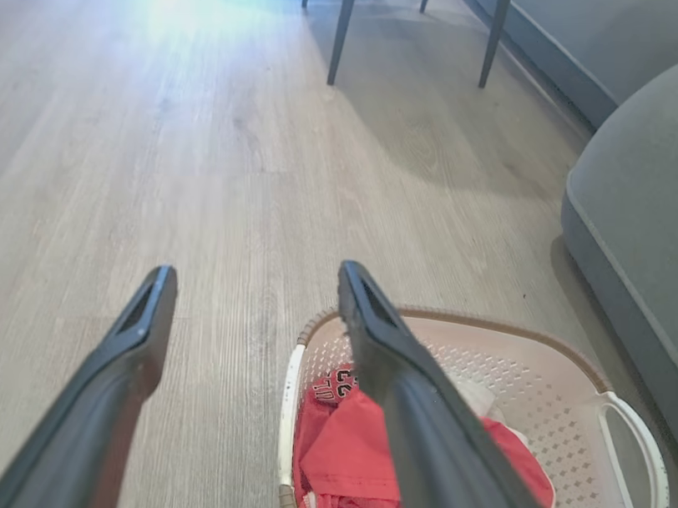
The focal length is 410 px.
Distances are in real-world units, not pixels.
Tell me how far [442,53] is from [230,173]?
75.6 cm

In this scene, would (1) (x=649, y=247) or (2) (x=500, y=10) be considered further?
(2) (x=500, y=10)

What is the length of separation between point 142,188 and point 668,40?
0.973 metres

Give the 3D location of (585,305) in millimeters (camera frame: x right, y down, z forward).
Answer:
(364, 75, 678)

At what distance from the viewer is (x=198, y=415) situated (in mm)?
474

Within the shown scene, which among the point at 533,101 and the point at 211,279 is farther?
the point at 533,101

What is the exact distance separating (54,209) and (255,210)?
34.3 centimetres

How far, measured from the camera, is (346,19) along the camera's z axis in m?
0.889

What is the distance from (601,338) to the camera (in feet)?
2.128

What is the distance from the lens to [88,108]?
785 mm

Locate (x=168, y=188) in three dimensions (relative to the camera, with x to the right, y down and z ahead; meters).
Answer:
(-0.306, -0.119, 0.690)

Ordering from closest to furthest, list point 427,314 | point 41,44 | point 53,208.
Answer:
point 427,314, point 53,208, point 41,44

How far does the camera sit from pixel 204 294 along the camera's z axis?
1.898 feet

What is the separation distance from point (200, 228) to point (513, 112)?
0.780m

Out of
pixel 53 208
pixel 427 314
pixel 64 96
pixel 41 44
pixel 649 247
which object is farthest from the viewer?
pixel 41 44

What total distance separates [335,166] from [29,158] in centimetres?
58.9

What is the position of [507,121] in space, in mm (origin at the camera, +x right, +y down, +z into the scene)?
(377, -304, 974)

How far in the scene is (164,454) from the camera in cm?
44.1

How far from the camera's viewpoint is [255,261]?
630 millimetres

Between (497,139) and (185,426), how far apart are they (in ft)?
2.690

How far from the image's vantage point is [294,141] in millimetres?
822

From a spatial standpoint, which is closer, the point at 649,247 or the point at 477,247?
the point at 649,247

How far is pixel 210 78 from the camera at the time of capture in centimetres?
91.9
